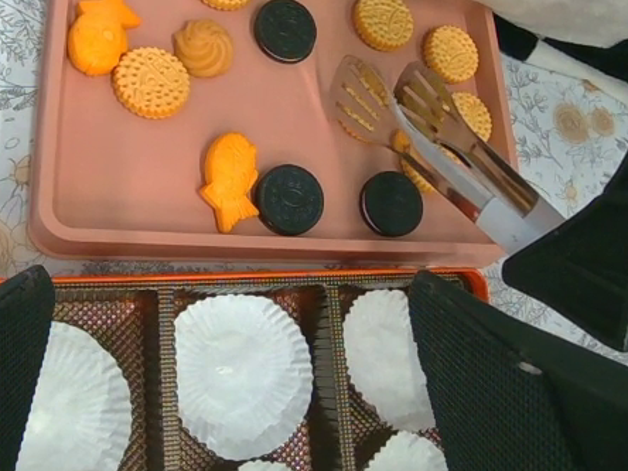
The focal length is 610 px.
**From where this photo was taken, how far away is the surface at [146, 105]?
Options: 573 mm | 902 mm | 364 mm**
364 mm

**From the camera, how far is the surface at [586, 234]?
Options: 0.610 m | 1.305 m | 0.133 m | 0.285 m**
0.285 m

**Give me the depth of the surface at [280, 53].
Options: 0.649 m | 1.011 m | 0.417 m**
0.417 m

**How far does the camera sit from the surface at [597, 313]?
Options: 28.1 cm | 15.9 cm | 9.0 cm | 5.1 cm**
28.1 cm

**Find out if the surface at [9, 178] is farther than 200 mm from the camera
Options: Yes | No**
Yes

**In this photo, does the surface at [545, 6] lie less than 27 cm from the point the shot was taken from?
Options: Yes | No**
No

